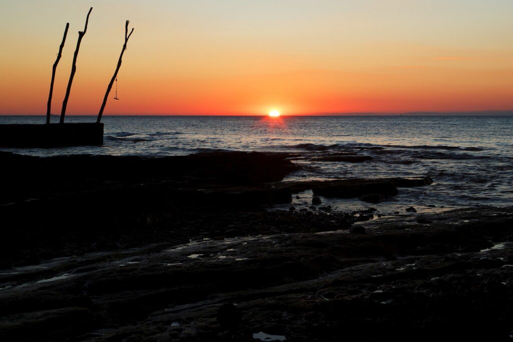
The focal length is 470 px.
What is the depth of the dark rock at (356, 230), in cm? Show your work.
Edge pixels: (349, 229), (365, 229)
Physical size ≈ 27.8 cm
Apparent size = 365 - 349 = 16 px
Depth = focal length · physical size / apparent size = 470 · 27.8 / 16 = 816.6 cm
